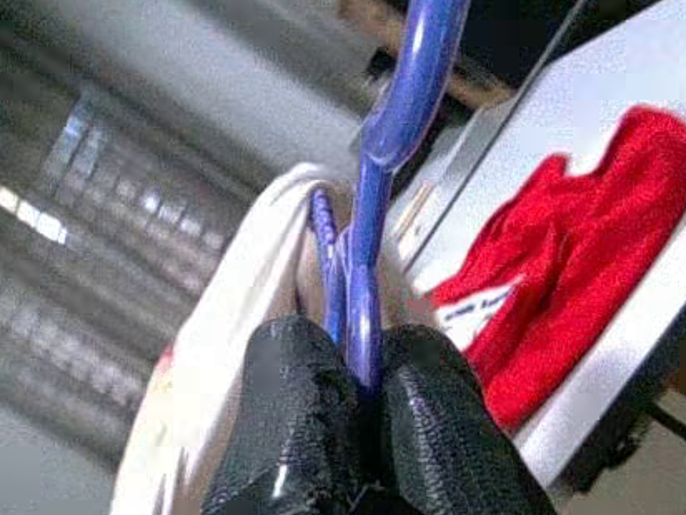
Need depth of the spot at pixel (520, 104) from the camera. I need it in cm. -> approx. 107.4cm
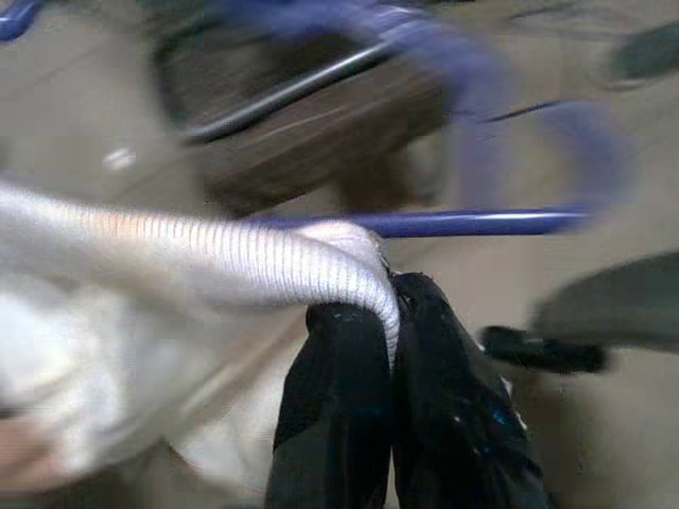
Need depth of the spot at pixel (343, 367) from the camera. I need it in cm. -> approx. 6.5cm
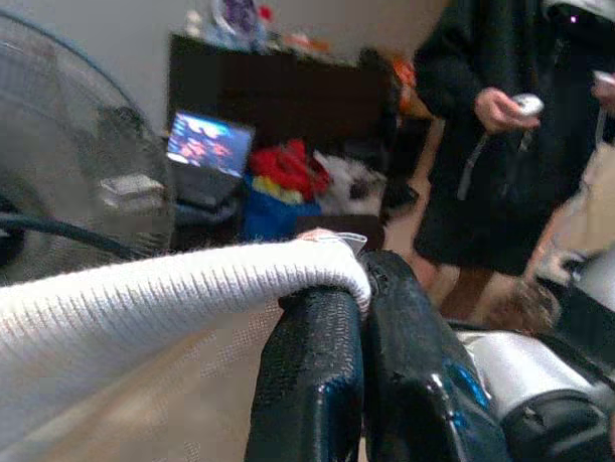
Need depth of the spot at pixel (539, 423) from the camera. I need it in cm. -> approx. 21.8cm
